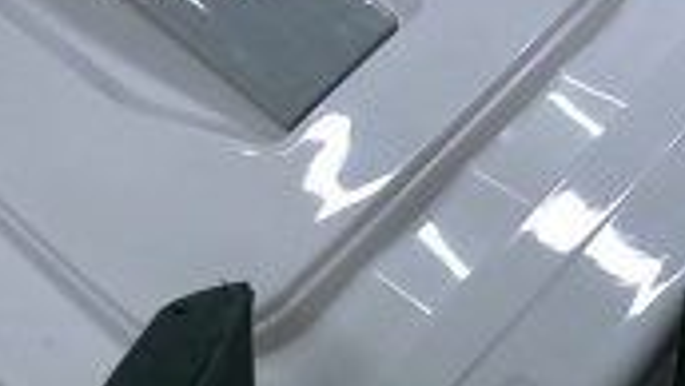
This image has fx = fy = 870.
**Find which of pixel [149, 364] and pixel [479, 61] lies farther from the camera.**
Pixel [479, 61].

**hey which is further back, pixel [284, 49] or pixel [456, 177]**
Pixel [284, 49].

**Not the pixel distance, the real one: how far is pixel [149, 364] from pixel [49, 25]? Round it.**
0.12 m.

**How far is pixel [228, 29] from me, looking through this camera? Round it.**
0.17 m.

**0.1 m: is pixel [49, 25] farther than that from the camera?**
Yes.

